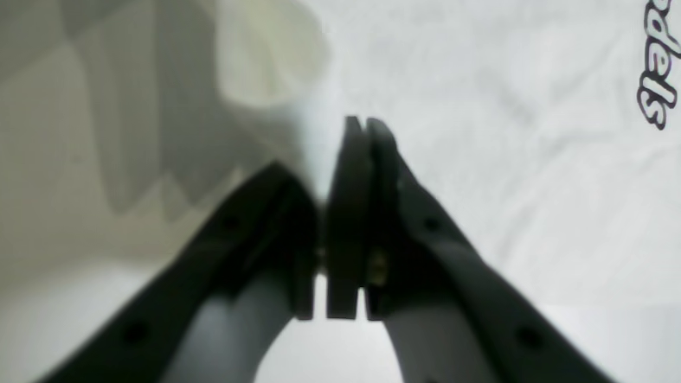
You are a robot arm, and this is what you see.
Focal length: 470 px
Find the distance between the spot at 401,101 and the camera. Reply in plain English. It's 16.0 cm away.
How far off is the spot at 642,225 from the spot at 401,101? Reply in plain English. That's roughly 15.7 cm.
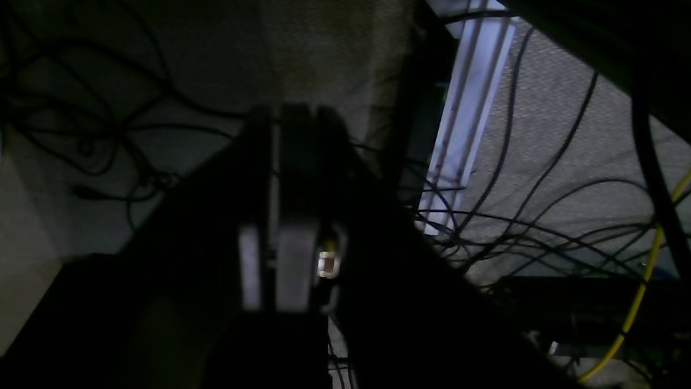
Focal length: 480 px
Find the distance between the spot at 278,47 and the camera. Reply in plain English. It's 63.9 cm away.
How far off is the spot at 571,226 from the spot at 563,106? Reply in plain English. That's roughly 22.7 cm.
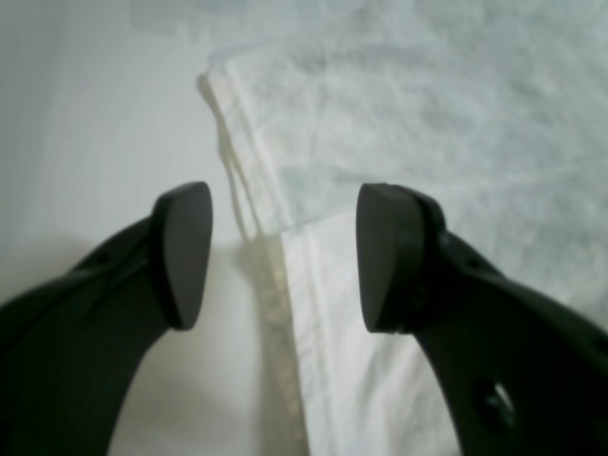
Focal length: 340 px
Find the distance between the spot at 5,159 and the camera. Reply in plain English. It's 24.6 cm away.
How far off is the spot at 533,238 from the spot at 5,159? Reply in plain English. That's roughly 35.4 cm.
